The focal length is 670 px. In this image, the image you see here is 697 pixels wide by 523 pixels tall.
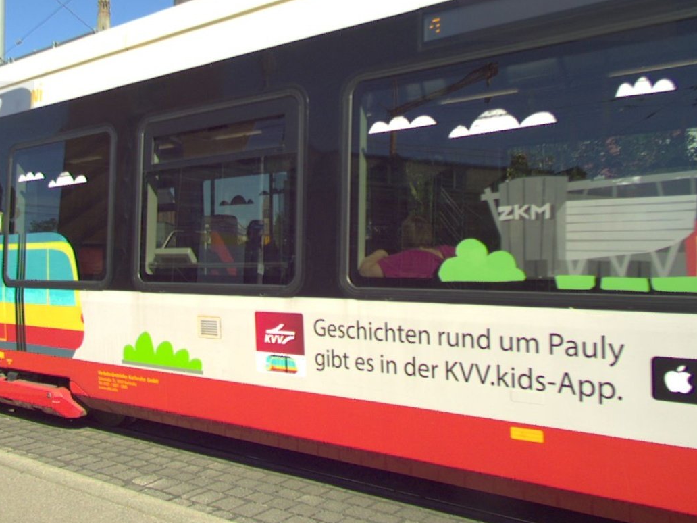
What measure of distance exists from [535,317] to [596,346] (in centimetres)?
28

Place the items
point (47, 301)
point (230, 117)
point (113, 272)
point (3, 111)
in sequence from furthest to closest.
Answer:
1. point (3, 111)
2. point (47, 301)
3. point (113, 272)
4. point (230, 117)

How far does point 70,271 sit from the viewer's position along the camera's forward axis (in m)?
5.21

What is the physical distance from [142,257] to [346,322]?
1.80 meters

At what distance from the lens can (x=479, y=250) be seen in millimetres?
3662

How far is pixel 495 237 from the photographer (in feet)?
12.0

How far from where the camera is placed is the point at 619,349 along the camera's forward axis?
3.12 meters

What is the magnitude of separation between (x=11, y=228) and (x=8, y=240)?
168 mm

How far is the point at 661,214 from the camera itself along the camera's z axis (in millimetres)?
3123

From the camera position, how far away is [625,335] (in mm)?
3168

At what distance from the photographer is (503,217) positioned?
11.5 ft

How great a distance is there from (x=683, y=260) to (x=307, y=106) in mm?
2151

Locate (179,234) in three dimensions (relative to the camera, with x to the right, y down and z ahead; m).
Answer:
(-1.21, -0.19, 4.69)

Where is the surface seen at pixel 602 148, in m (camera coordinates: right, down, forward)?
(1.12, -0.49, 3.22)

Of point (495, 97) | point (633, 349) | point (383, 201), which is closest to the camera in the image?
point (633, 349)

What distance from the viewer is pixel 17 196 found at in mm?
5794

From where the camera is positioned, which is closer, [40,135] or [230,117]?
[230,117]

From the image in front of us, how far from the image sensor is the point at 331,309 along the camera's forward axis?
3.92m

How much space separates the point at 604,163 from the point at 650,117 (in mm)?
2517

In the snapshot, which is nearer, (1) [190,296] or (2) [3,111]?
(1) [190,296]

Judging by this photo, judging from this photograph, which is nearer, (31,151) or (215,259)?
(215,259)

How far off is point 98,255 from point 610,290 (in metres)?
3.60

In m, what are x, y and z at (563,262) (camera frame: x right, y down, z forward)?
(0.98, 0.00, 3.32)
